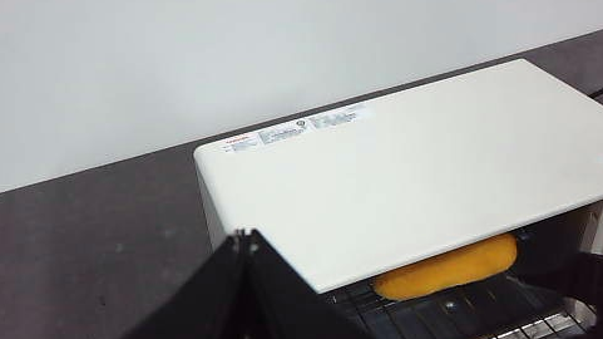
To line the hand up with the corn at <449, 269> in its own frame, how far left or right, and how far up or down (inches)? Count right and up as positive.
[5.7, -6.4]
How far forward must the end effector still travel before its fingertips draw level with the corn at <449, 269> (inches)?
9.5
